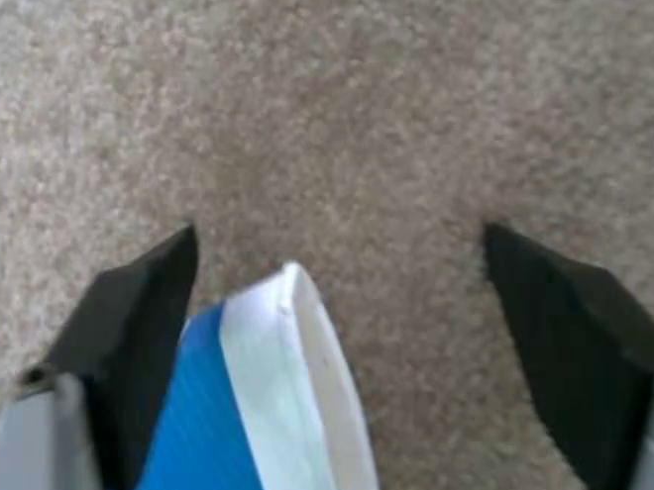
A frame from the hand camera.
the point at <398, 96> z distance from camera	5.3 in
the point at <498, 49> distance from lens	5.0 in
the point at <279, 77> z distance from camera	5.7 in
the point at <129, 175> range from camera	6.4 in
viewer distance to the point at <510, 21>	4.9 in
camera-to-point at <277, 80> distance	5.7 in
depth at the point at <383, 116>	5.3 in
